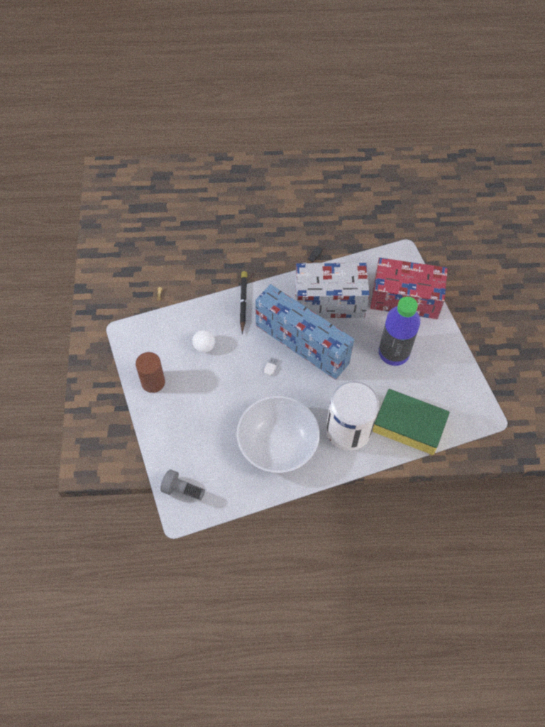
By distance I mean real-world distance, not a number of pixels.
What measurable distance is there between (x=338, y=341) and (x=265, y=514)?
0.74 m

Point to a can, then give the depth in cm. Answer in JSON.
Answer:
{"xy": [351, 415], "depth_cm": 122.3}

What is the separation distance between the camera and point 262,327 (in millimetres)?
1411

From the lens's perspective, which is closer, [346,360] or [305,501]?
[346,360]

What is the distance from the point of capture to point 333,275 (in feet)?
4.56

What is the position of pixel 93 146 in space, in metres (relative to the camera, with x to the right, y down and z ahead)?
(-0.543, -0.657, 2.458)

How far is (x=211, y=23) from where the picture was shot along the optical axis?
2719mm

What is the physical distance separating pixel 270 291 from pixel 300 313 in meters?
0.07

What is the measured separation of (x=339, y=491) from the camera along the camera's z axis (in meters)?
1.95

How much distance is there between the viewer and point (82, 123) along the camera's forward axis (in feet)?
8.21

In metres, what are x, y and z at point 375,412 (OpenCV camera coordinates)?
(0.155, 0.074, 1.228)

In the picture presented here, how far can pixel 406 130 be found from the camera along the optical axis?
8.198 feet

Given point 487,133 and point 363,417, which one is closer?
point 363,417

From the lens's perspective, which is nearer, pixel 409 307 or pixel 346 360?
pixel 409 307

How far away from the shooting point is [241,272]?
1467 mm

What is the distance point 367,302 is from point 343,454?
0.27m

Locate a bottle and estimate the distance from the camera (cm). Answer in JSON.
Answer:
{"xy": [399, 332], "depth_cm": 129.4}

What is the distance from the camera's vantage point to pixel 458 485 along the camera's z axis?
1.96m

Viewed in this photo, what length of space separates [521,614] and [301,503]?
1.815 feet
